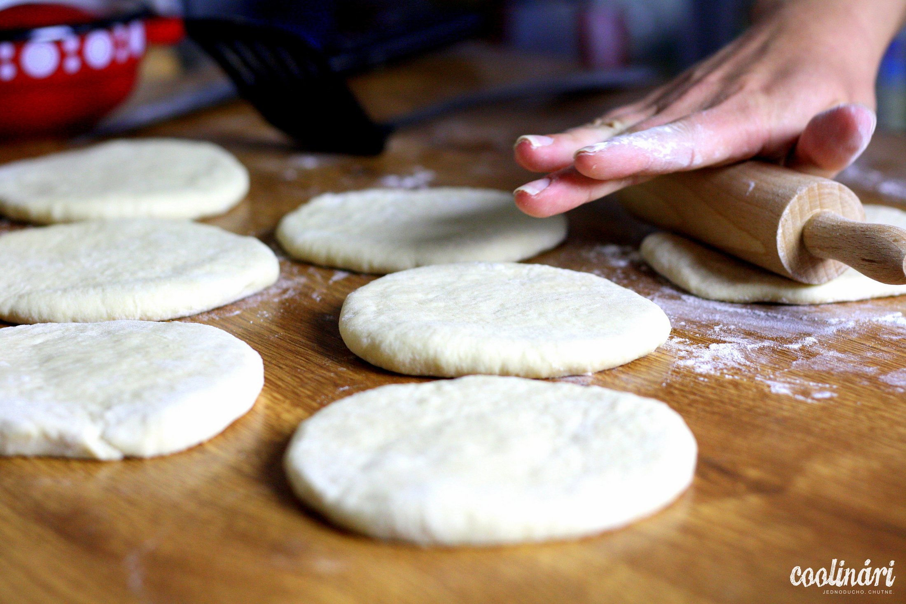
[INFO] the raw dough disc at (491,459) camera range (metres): 0.368
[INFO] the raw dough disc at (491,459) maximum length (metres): 0.120
